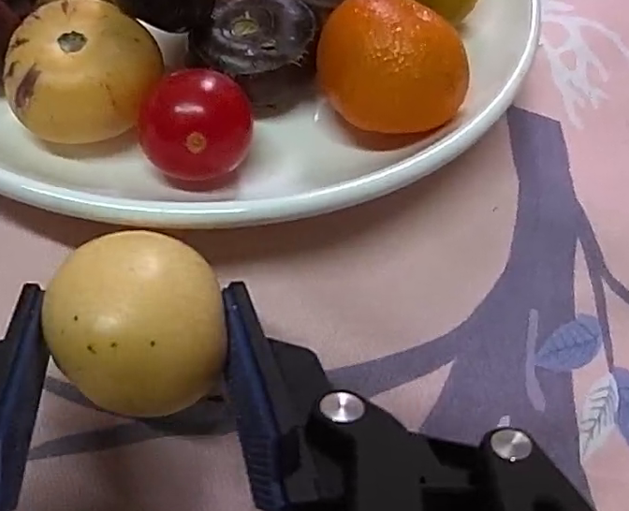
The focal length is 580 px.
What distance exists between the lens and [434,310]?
0.529 feet

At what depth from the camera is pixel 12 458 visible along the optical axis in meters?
0.07

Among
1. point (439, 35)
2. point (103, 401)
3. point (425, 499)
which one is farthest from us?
point (439, 35)

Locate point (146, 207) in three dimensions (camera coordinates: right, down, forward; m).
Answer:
(-0.037, -0.011, 0.123)

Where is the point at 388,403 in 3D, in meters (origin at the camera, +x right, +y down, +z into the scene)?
(0.021, 0.039, 0.148)

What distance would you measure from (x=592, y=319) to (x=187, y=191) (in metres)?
0.13

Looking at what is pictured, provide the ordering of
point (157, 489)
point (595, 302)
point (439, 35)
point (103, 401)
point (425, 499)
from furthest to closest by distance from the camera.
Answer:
point (595, 302) > point (439, 35) > point (157, 489) > point (103, 401) > point (425, 499)

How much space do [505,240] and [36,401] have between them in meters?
0.14

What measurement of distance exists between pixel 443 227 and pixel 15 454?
13.3 centimetres

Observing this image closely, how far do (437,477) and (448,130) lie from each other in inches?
4.01

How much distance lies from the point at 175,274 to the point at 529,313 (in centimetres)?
11.2

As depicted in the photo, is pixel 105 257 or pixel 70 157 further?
pixel 70 157

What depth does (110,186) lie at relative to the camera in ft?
0.49

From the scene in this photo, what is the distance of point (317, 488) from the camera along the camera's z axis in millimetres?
74

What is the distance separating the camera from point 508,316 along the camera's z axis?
0.16m

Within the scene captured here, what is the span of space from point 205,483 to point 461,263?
0.09 meters

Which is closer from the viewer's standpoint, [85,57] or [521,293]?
[85,57]

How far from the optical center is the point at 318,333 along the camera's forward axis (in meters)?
0.15

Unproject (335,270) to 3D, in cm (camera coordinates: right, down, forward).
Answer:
(0.6, 0.4, 16.2)

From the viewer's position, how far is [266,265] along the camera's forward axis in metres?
0.16

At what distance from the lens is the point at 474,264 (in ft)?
0.55

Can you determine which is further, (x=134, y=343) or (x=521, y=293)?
(x=521, y=293)

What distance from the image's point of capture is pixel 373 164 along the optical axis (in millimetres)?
159
